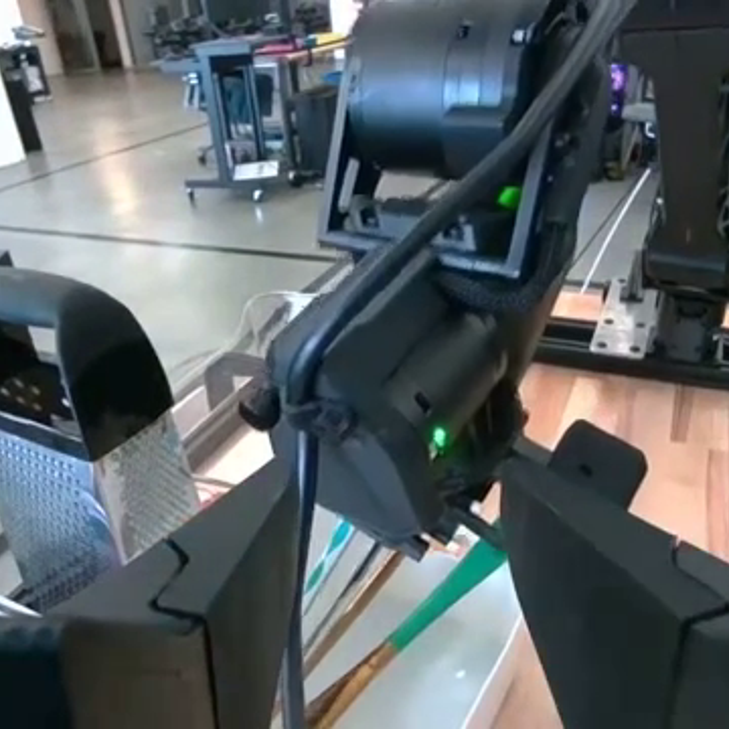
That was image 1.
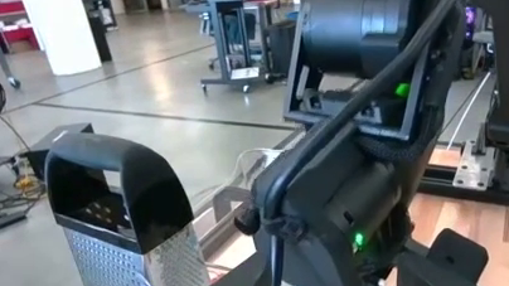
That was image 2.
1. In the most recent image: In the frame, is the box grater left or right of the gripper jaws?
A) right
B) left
B)
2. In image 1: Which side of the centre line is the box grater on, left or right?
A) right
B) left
B)
